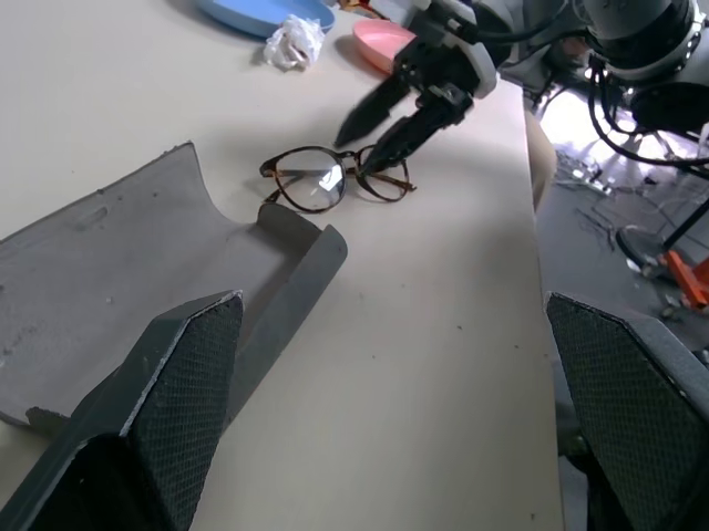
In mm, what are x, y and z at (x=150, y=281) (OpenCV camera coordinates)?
(-102, 6, 219)

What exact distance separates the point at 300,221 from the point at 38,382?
0.465 feet

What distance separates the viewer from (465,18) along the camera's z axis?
0.894 feet

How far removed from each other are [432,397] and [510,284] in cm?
12.5

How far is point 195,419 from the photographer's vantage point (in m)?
0.075

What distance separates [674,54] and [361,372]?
1.062 feet

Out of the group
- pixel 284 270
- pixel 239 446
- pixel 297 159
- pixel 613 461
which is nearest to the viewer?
pixel 613 461

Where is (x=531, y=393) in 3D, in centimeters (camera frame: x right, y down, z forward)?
(9.9, 6.9, 24.2)

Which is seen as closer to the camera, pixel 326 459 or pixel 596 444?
pixel 596 444

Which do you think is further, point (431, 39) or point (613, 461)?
point (431, 39)

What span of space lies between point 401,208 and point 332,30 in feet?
1.323

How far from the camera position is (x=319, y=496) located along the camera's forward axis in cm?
17.2

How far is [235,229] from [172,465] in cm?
21.4

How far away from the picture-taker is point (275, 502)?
0.543 feet

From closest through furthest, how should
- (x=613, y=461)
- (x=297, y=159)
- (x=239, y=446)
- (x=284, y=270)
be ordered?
(x=613, y=461)
(x=239, y=446)
(x=284, y=270)
(x=297, y=159)

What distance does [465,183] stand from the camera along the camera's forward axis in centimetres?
39.4

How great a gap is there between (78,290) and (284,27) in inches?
15.02

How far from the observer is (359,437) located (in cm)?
19.4

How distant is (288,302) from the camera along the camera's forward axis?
207mm

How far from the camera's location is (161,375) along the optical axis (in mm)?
64

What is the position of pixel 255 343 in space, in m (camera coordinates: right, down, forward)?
(-0.042, 0.032, 0.188)

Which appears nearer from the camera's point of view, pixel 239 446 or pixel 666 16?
pixel 239 446

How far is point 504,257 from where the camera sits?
1.082 ft
